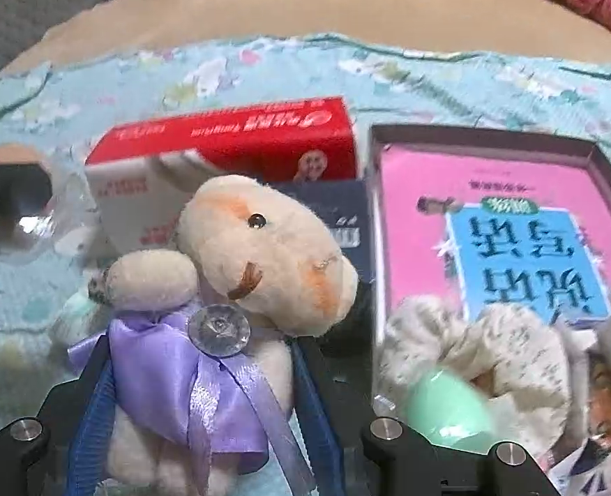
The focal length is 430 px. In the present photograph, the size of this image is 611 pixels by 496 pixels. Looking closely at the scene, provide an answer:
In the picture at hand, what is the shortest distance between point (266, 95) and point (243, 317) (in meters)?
0.43

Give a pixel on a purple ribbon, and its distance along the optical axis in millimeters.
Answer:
(160, 374), 94 millimeters

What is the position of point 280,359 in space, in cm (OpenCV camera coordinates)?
(-0.6, 2.9, 11.1)

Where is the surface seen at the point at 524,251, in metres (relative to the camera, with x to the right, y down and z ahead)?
(0.159, 0.003, 0.283)

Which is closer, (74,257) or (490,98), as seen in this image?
(74,257)

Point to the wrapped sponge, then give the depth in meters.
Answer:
[19,236], 0.137 meters

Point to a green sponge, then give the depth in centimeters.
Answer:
(449, 407), 15.7 centimeters

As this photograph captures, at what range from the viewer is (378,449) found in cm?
7.5

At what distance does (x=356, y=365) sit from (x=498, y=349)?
0.08 m

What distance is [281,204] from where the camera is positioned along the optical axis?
0.12m

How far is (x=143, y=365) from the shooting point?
0.310ft

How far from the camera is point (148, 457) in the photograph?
0.09m

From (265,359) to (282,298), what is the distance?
1.7 centimetres

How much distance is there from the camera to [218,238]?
4.29 inches

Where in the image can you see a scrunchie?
(484,358)

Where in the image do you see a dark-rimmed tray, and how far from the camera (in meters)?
[567, 193], 0.323 meters

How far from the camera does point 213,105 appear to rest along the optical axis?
47.8cm

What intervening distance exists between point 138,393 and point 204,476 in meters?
0.03

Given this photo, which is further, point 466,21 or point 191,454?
point 466,21

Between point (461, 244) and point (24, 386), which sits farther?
point (461, 244)

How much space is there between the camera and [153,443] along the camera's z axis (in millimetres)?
94

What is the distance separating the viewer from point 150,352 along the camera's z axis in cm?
9.6
